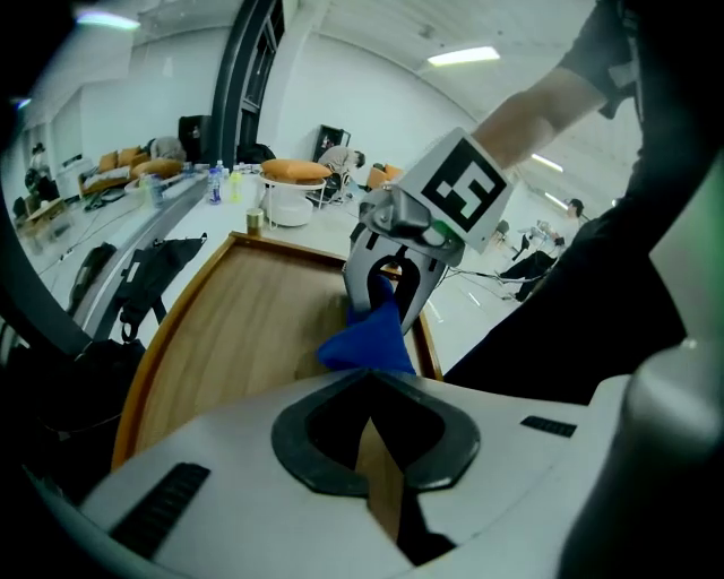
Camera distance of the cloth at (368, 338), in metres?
0.136 m
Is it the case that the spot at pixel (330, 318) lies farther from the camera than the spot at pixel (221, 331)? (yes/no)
Yes
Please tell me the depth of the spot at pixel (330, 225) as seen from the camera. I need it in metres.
1.805 m
